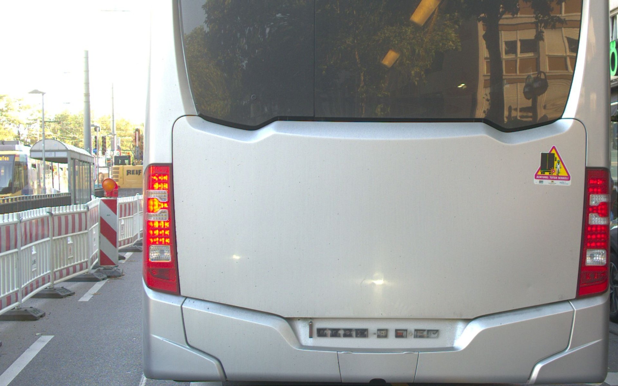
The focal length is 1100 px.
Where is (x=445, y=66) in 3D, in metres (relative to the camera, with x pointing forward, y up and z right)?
(5.73, 0.64, 0.72)

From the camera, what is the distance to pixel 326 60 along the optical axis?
5685 mm

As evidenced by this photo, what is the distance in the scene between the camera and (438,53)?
18.5 ft

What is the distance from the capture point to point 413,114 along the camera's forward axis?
18.7ft

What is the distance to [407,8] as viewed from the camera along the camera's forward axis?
5.72 m

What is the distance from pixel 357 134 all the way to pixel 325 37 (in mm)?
536

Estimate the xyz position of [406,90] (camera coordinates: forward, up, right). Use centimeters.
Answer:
(570, 51, 51)

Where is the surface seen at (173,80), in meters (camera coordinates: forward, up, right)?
(5.70, 0.56, -0.69)

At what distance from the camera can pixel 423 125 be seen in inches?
223

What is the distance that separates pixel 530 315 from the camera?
224 inches

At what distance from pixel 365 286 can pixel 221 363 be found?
0.84 meters

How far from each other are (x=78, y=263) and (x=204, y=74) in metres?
9.65

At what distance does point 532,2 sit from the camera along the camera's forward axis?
18.7ft

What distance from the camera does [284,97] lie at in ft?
18.7

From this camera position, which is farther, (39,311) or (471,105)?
(39,311)

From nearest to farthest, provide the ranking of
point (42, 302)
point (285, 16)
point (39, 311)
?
point (285, 16) < point (39, 311) < point (42, 302)

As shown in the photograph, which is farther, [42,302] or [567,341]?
[42,302]

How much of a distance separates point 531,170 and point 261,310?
5.16 ft

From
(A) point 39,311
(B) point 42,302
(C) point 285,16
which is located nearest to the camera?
(C) point 285,16

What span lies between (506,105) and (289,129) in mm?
1224

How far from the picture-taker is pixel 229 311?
574 centimetres

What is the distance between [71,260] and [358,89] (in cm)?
946

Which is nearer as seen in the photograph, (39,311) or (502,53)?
(502,53)
